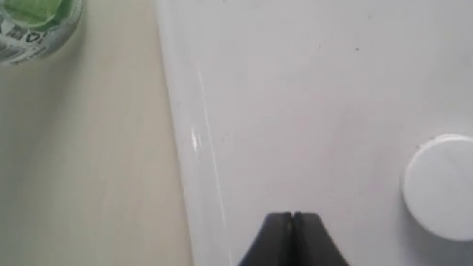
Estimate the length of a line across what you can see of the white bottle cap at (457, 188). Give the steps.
Real size ≈ 3.8 cm
Endpoints: (445, 238), (470, 138)
Apparent size = √((470 − 445)² + (238 − 138)²) = 103 px
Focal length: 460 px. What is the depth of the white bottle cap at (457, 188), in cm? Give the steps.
Distance = focal length × real size / apparent size = 460 × 3.8 / 103 = 17.0 cm
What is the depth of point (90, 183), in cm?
22.0
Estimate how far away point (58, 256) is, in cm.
22.3
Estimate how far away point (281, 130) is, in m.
0.200
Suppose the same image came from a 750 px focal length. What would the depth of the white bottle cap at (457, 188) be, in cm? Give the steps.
Distance = focal length × real size / apparent size = 750 × 3.8 / 103 = 27.7 cm
